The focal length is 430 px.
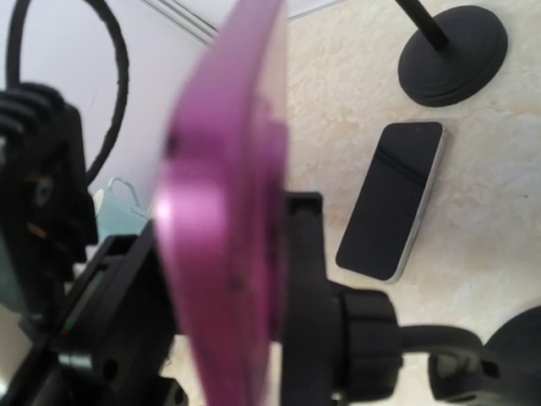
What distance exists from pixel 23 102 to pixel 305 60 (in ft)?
1.817

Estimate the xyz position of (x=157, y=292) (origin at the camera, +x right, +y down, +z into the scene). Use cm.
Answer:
(-3.9, 3.2, 15.0)

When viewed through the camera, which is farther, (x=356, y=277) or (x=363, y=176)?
(x=363, y=176)

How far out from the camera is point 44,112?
3.20 inches

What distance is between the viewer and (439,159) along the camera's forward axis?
0.346 meters

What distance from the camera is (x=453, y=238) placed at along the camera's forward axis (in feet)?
1.021

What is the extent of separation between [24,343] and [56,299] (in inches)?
1.42

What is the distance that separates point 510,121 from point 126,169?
27.23 inches

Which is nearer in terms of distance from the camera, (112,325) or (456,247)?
(112,325)

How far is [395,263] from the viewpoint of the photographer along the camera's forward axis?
1.093 ft

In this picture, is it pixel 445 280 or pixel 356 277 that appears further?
pixel 356 277

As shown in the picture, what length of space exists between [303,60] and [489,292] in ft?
1.409

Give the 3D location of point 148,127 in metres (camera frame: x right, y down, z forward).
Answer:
(-0.237, -0.152, 0.841)

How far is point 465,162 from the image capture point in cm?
33.0

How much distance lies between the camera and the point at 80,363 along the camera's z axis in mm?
116

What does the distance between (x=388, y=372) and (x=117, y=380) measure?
0.081 metres

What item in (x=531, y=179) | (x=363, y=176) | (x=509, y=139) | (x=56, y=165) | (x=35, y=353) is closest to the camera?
(x=56, y=165)

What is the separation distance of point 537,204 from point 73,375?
0.294 metres

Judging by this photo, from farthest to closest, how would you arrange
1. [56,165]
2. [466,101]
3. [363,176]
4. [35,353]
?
[363,176]
[466,101]
[35,353]
[56,165]

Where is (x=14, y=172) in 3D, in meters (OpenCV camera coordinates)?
(-0.048, -0.006, 0.075)

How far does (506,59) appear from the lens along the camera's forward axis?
0.335m

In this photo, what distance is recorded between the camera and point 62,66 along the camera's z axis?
73.3 cm

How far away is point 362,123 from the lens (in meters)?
0.446
